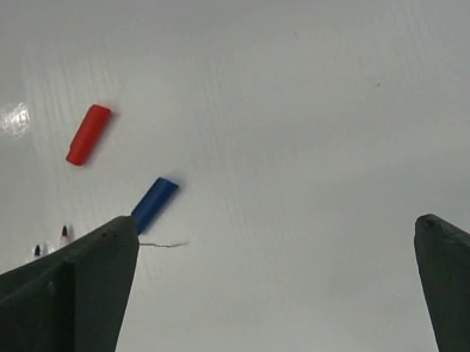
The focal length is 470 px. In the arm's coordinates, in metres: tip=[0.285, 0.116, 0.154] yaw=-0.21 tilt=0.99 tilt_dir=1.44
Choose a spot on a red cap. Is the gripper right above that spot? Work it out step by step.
Red cap: at (97, 117)
Spot straight below the gripper: (305, 223)
Error right in the image ≈ -0.129 m
Error up in the image ≈ 0.067 m
Image right, in the arm's axes = (cos(yaw), sin(yaw)) = (cos(-0.21), sin(-0.21)) = (0.978, -0.208)
Image up, in the arm's axes = (-sin(yaw), cos(yaw)) = (0.208, 0.978)
Move = error right × image right + error up × image up = -0.129 × (0.978, -0.208) + 0.067 × (0.208, 0.978) = (-0.112, 0.092) m
Goal = tip + move = (0.285, 0.116) + (-0.112, 0.092) = (0.173, 0.208) m
Length of the move = √((-0.112)² + 0.092²) = 0.145 m
Lined up (within 0.02 m)? 0.145 ≥ 0.02, so no
